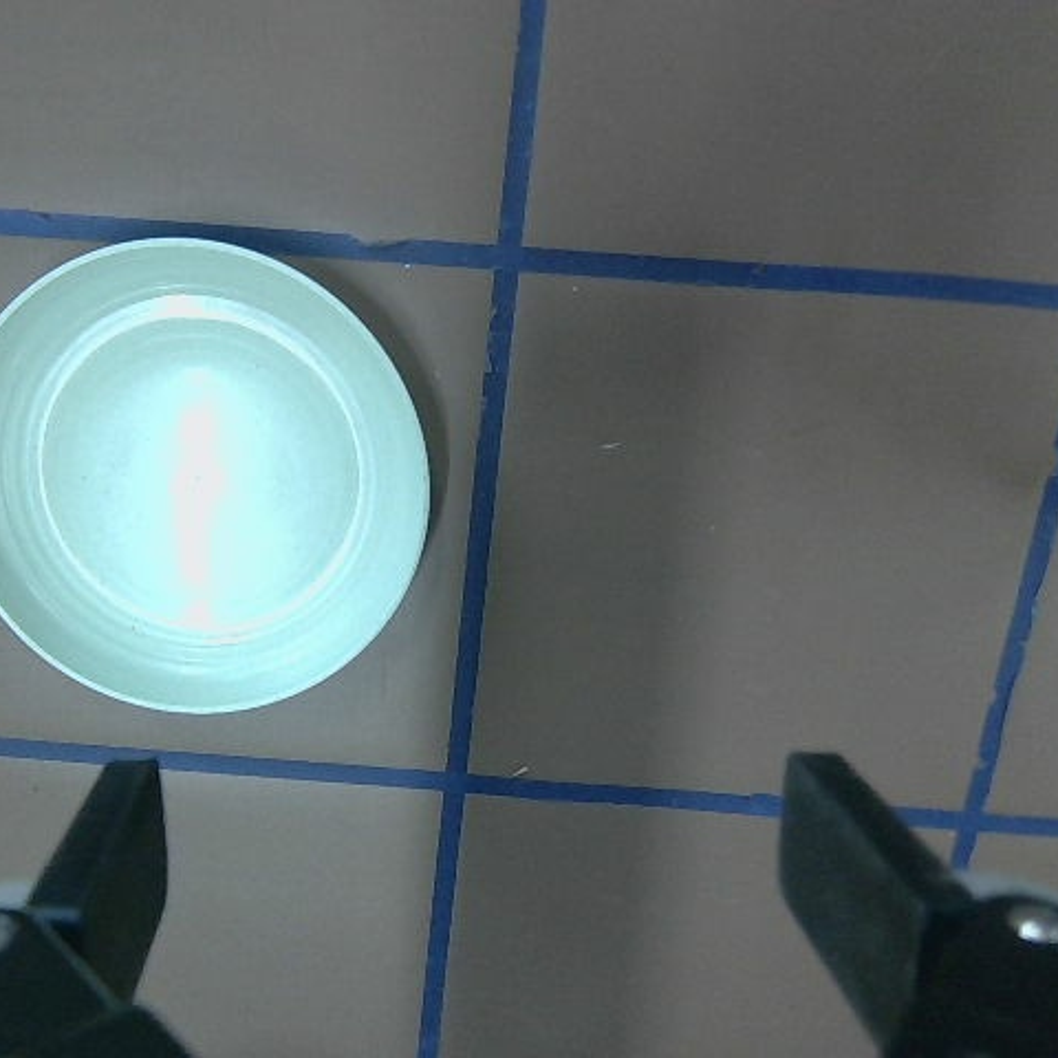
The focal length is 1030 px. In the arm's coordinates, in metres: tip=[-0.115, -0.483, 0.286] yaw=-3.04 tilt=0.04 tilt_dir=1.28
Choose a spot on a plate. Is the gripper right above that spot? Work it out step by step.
Plate: at (190, 461)
Where the gripper would land: (450, 453)
Gap right in the image ≈ -0.108 m
Gap up in the image ≈ -0.001 m
Image right, in the arm's axes = (cos(yaw), sin(yaw)) = (cos(-3.04), sin(-3.04)) = (-0.995, -0.101)
Image up, in the arm's axes = (-sin(yaw), cos(yaw)) = (0.101, -0.995)
Move = gap right * image right + gap up * image up = -0.108 * (-0.995, -0.101) + (-0.001) * (0.101, -0.995) = (0.107, 0.012) m
Goal = tip + move = (-0.115, -0.483) + (0.107, 0.012) = (-0.008, -0.471) m
Distance to move = sqrt(0.107^2 + 0.012^2) = 0.108 m
Lined up (within 0.02 m)? 0.108 >= 0.02, so no
